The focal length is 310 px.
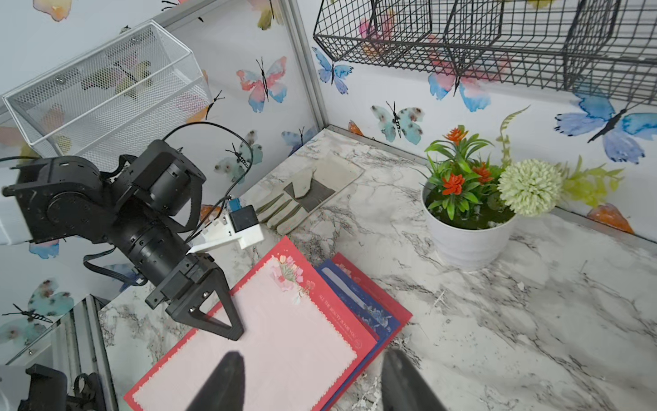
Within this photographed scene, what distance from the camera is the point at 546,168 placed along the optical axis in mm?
366

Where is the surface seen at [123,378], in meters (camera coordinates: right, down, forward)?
(-0.360, 0.282, 0.512)

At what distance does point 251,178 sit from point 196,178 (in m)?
0.526

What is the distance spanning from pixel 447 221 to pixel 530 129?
0.203 m

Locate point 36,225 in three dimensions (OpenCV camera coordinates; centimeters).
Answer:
(-26.4, 1.7, 25.5)

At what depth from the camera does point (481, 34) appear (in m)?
0.453

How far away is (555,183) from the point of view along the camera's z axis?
36.2cm

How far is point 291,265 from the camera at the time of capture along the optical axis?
1.185 feet

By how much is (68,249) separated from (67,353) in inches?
7.53

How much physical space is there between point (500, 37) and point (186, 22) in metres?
0.552

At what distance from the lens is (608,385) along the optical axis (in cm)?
37.2

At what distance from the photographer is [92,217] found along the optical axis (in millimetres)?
276

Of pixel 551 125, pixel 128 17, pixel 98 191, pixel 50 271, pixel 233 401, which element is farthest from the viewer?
pixel 50 271

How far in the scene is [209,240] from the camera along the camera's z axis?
33.8cm

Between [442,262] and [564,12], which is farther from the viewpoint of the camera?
[442,262]

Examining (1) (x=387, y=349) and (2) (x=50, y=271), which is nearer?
(1) (x=387, y=349)

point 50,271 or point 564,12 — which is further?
point 50,271

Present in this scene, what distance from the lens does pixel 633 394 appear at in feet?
1.191

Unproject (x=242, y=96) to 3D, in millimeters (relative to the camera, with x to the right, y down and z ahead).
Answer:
(-219, -257, 747)

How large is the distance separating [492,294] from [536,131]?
0.828 ft

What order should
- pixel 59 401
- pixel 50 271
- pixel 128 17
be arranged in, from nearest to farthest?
pixel 59 401
pixel 128 17
pixel 50 271

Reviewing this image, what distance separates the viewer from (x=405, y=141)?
73.4 cm

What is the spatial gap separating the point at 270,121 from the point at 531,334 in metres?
0.693
